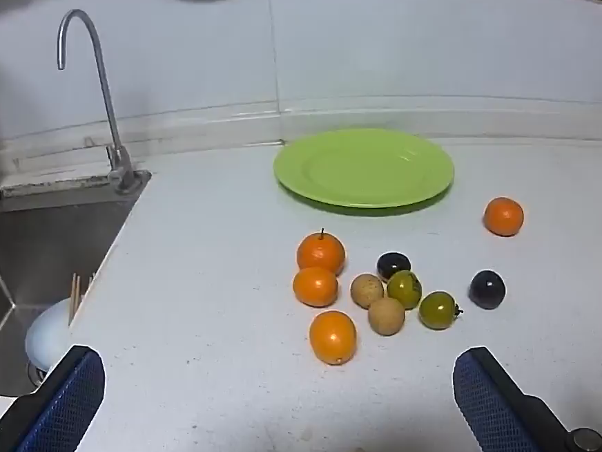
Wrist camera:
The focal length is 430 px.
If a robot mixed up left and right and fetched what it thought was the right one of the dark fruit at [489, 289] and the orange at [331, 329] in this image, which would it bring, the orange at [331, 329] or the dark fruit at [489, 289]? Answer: the orange
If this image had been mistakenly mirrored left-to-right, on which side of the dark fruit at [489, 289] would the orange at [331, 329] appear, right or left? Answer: right
